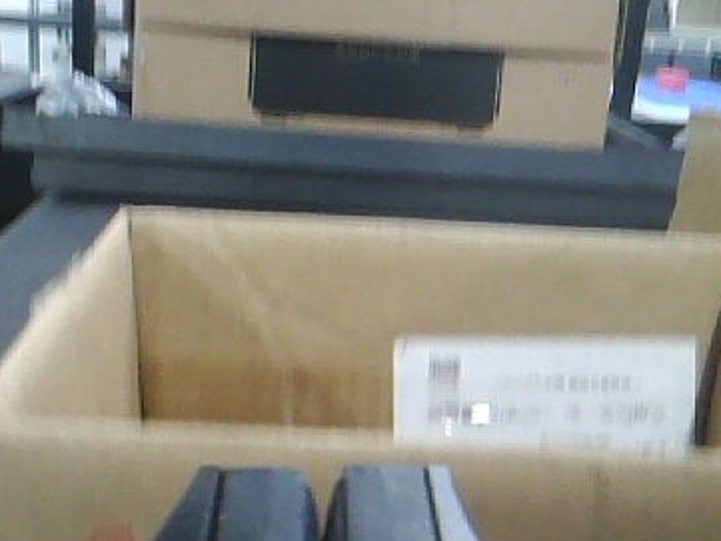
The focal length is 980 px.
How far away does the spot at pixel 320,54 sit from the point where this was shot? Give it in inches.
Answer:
37.2 in
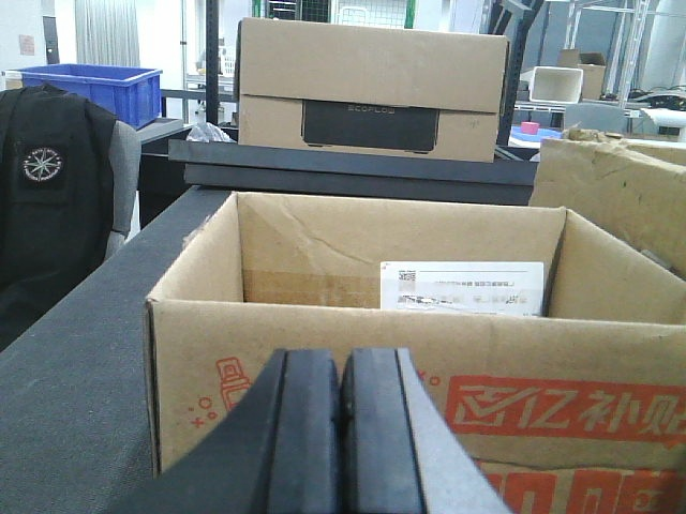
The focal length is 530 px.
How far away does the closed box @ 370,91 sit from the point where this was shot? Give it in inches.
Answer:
36.1 in
